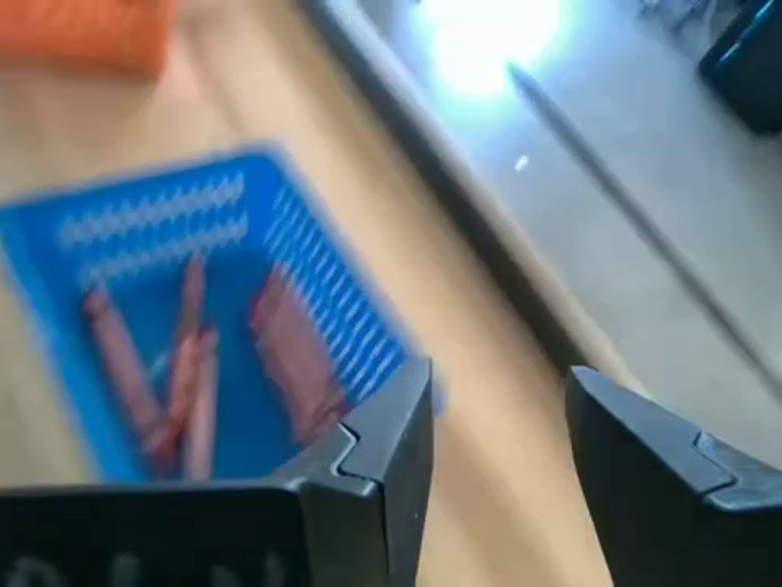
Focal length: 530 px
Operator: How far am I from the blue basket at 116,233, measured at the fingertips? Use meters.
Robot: 0.208
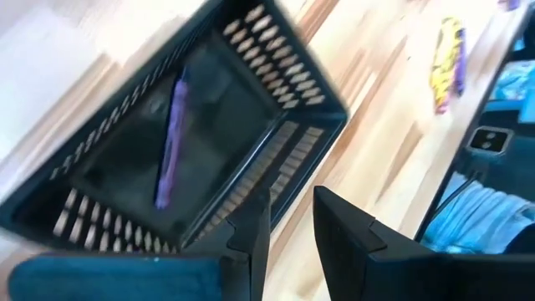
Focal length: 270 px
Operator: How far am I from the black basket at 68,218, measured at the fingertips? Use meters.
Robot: 0.103
